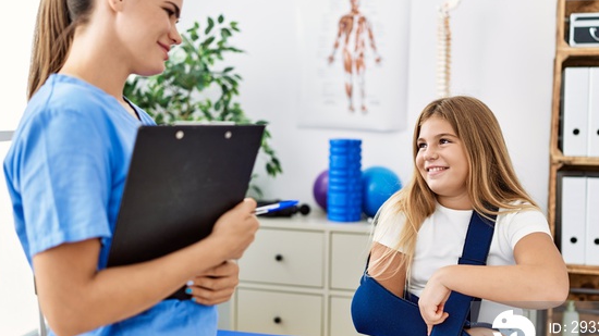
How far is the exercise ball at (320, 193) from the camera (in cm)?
291.6
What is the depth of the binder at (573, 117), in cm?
242.8
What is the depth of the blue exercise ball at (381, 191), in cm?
276.4
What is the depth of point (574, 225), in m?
2.453
